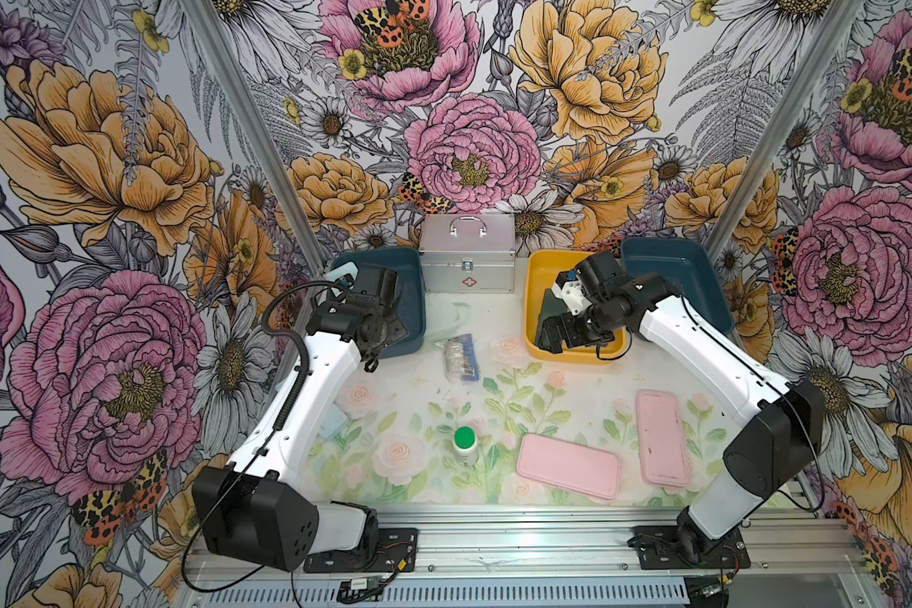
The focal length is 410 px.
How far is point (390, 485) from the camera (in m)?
0.832
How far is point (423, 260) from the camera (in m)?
1.065
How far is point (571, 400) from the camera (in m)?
0.960
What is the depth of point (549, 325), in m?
0.736
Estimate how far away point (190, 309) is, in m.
0.750
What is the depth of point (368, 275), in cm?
61.1
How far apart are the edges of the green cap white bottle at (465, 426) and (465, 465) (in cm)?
8.5
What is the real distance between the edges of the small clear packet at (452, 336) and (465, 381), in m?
0.122
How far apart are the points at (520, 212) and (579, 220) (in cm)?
17.3
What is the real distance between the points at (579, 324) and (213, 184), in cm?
76.9
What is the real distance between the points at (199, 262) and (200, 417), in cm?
29.5
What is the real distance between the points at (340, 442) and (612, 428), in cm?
60.0
